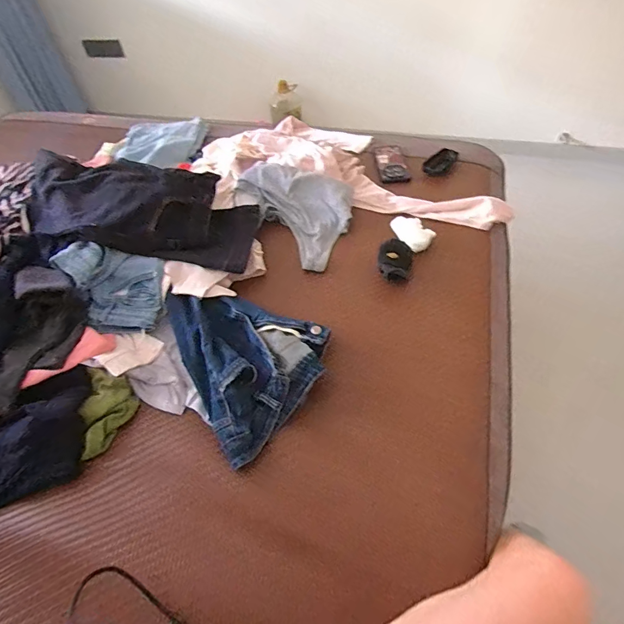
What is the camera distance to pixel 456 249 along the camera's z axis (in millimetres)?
809

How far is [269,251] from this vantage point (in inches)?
32.98

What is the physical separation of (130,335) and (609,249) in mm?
2320

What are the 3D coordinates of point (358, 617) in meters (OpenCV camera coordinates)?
(0.054, 0.360, 0.517)

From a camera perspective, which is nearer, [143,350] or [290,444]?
[290,444]

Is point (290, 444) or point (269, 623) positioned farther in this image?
point (290, 444)

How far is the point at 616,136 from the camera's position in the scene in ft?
6.19

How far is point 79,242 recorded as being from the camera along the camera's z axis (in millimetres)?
743

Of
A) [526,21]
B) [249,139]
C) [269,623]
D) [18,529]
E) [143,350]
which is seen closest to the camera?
[269,623]

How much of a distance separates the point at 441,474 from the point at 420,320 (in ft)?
0.85

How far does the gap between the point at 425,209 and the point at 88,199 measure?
2.348ft

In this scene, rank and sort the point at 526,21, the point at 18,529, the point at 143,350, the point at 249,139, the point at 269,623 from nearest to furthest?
the point at 269,623
the point at 18,529
the point at 143,350
the point at 249,139
the point at 526,21

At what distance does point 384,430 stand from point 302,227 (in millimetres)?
454

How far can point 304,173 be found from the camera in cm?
90.2

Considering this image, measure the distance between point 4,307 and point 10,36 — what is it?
2121 millimetres

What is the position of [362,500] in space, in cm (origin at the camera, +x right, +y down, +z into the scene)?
(6.7, 25.1, 57.1)

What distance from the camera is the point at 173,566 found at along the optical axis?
0.54 m

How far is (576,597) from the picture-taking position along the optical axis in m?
0.46

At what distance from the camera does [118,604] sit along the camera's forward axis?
0.52m

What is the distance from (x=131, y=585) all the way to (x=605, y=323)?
2418 mm

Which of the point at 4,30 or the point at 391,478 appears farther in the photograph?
the point at 4,30

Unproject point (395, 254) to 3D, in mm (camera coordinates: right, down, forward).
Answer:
(161, -114, 775)

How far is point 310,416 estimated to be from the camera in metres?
0.64
